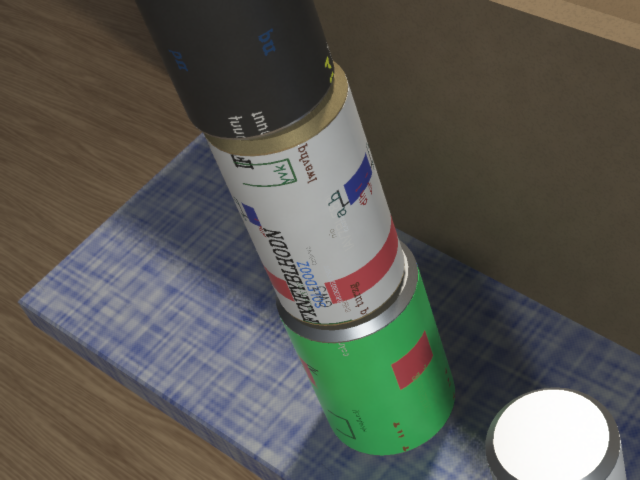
Out of point (585, 423) and the can at (380, 371), the one further from the camera is the can at (380, 371).
The camera is separated from point (404, 230) by 29 inches.
Of the two, point (33, 358) and point (373, 0), the one nearest the camera is point (373, 0).
From the look of it, point (289, 298) is 22 inches from the camera.
Point (414, 234) is at a depth of 29 inches.
The estimated depth of point (428, 313) from the camera is 23 inches.
The vector from point (585, 423) to point (428, 313) has a length of 6 inches.
From point (33, 358) to the can at (380, 371) it is 64 inches.
